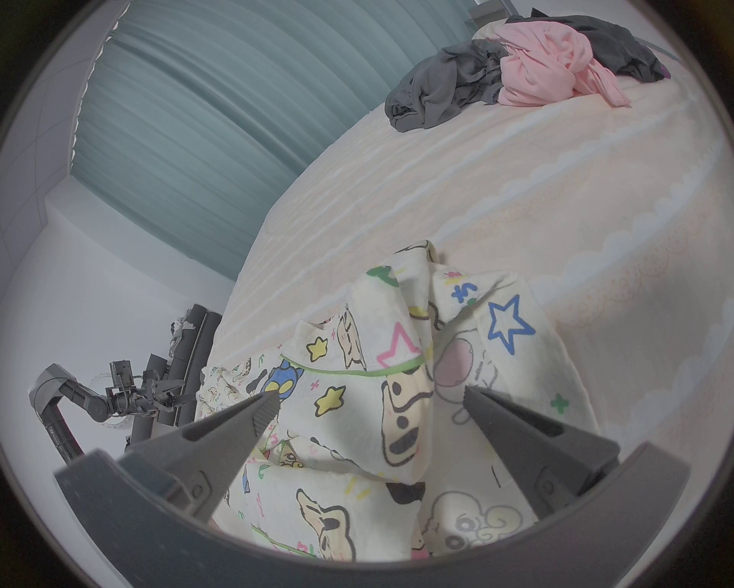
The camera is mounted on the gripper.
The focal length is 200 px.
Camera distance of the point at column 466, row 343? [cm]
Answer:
It's 10.0 cm away.
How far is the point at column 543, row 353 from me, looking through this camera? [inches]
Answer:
It's about 2.7 in away.
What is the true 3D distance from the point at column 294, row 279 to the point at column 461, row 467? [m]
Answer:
That's roughly 0.298 m.
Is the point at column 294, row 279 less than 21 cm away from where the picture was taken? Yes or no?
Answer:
No
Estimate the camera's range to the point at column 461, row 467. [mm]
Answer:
I'd say 70 mm.
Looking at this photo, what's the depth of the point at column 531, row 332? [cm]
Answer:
7.6 cm.
